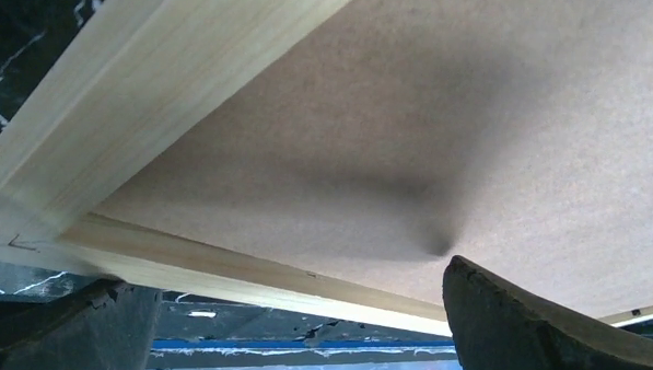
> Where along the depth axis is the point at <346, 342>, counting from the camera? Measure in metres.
~0.294 m
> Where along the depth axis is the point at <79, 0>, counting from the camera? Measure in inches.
~2.6 in
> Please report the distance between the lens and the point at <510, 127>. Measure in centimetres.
~9.9 cm
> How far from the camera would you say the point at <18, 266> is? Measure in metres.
~0.135 m
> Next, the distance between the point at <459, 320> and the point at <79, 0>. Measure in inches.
~4.7 in
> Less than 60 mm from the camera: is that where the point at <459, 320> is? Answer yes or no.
no
